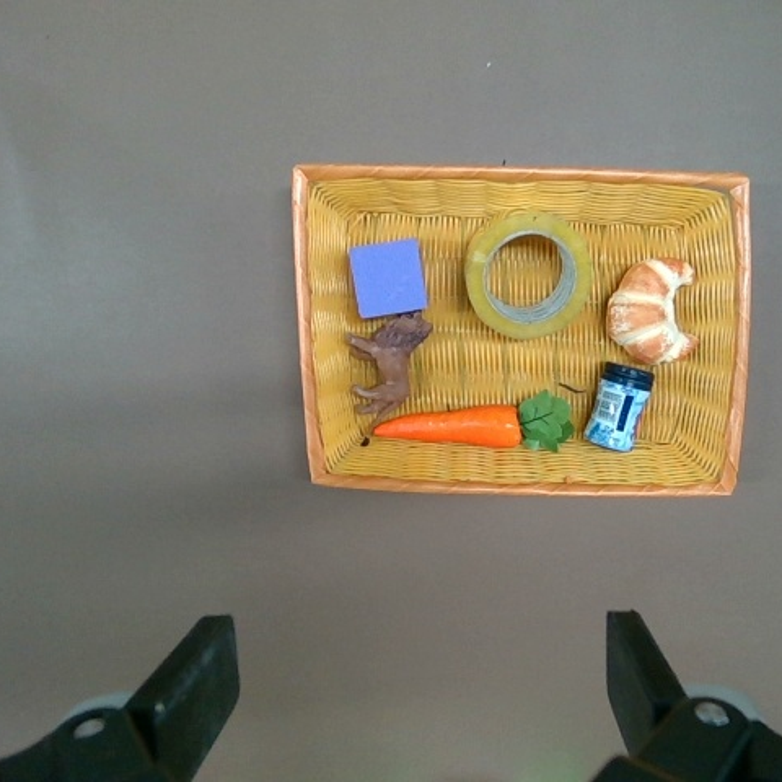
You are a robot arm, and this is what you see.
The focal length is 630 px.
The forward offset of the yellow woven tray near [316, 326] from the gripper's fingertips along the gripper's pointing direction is 407 mm.
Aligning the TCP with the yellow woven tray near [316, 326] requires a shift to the left.
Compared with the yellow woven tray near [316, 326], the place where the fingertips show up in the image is lower.
